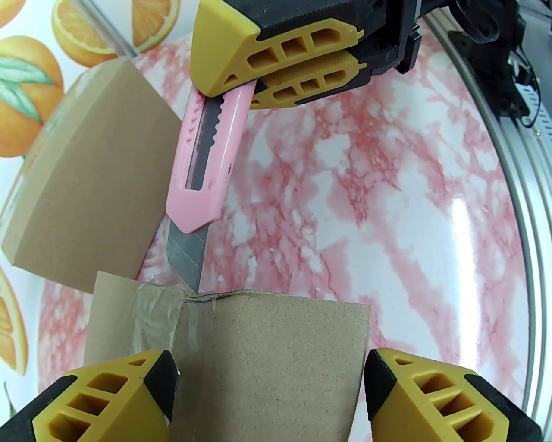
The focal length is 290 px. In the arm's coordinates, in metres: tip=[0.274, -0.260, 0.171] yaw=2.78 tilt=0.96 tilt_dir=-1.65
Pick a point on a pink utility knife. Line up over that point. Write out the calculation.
Pink utility knife: pixel (205, 164)
Going straight down, the gripper lands at: (253, 356)
Gap right in the image ≈ -0.012 m
Gap up in the image ≈ 0.068 m
Image right, in the arm's axes = (cos(yaw), sin(yaw)) = (cos(2.78), sin(2.78)) = (-0.935, 0.354)
Image up, in the arm's axes = (-sin(yaw), cos(yaw)) = (-0.354, -0.935)
Move = gap right × image right + gap up × image up = -0.012 × (-0.935, 0.354) + 0.068 × (-0.354, -0.935) = (-0.013, -0.068) m
Goal = tip + move = (0.274, -0.260) + (-0.013, -0.068) = (0.261, -0.328) m
Distance to move = √((-0.013)² + (-0.068)²) = 0.069 m
Lined up before moving (within 0.02 m)? 0.069 ≥ 0.02, so no
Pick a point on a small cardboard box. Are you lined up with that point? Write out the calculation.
Small cardboard box: pixel (276, 341)
Going straight down, the gripper lands at: (253, 356)
Gap right in the image ≈ 0.009 m
Gap up in the image ≈ 0.005 m
Image right, in the arm's axes = (cos(yaw), sin(yaw)) = (cos(2.78), sin(2.78)) = (-0.935, 0.354)
Image up, in the arm's axes = (-sin(yaw), cos(yaw)) = (-0.354, -0.935)
Move = gap right × image right + gap up × image up = 0.009 × (-0.935, 0.354) + 0.005 × (-0.354, -0.935) = (-0.010, -0.001) m
Goal = tip + move = (0.274, -0.260) + (-0.010, -0.001) = (0.264, -0.261) m
Distance to move = √((-0.010)² + (-0.001)²) = 0.010 m
Lined up (within 0.02 m)? 0.010 < 0.02, so yes
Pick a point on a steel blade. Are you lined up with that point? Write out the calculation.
Steel blade: pixel (185, 259)
Going straight down, the gripper lands at: (253, 356)
Gap right in the image ≈ -0.026 m
Gap up in the image ≈ 0.036 m
Image right, in the arm's axes = (cos(yaw), sin(yaw)) = (cos(2.78), sin(2.78)) = (-0.935, 0.354)
Image up, in the arm's axes = (-sin(yaw), cos(yaw)) = (-0.354, -0.935)
Move = gap right × image right + gap up × image up = -0.026 × (-0.935, 0.354) + 0.036 × (-0.354, -0.935) = (0.012, -0.043) m
Goal = tip + move = (0.274, -0.260) + (0.012, -0.043) = (0.286, -0.303) m
Distance to move = √(0.012² + (-0.043)²) = 0.045 m
Lined up (within 0.02 m)? 0.045 ≥ 0.02, so no
